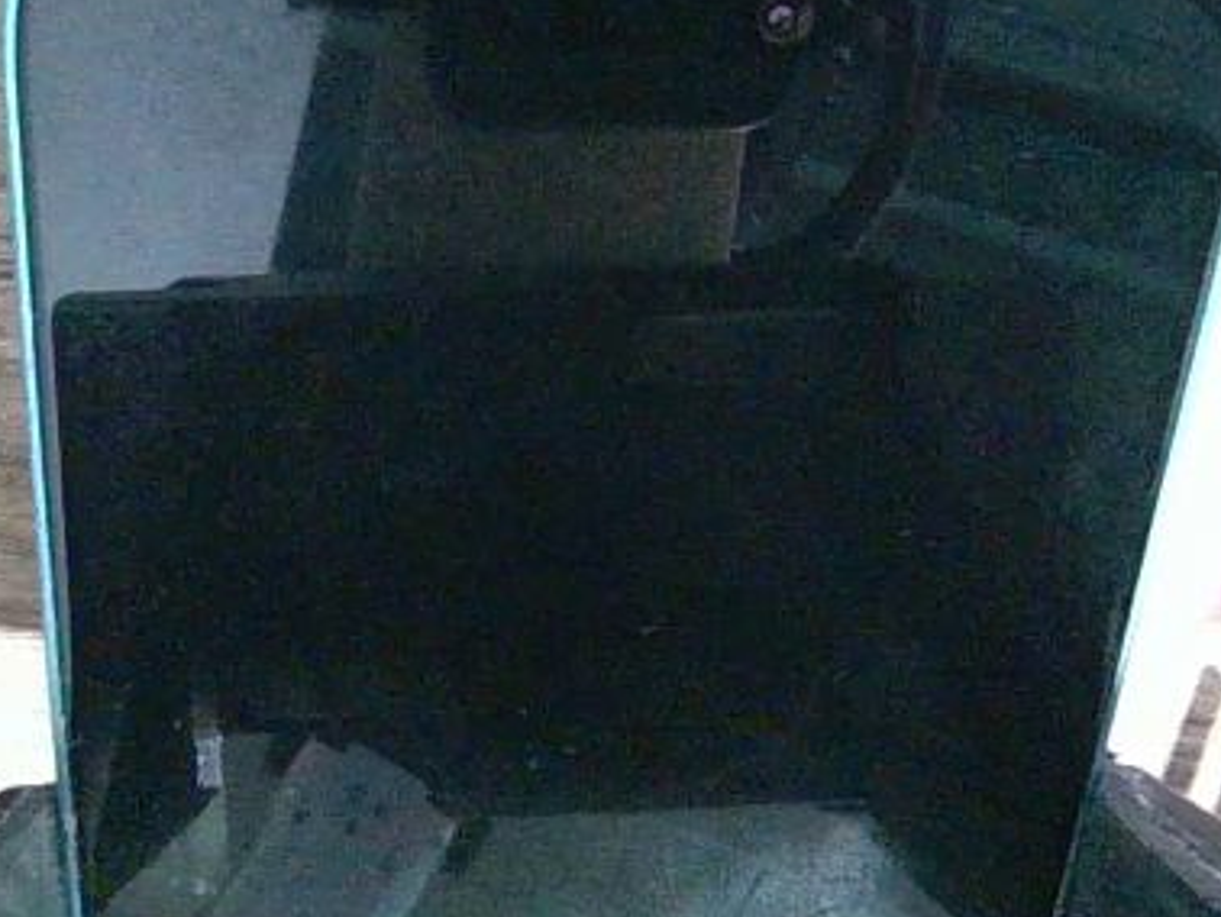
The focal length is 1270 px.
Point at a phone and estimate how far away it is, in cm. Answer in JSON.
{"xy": [618, 295], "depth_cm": 8.0}
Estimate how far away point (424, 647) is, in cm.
8.5
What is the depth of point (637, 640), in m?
0.086
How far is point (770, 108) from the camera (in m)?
0.078
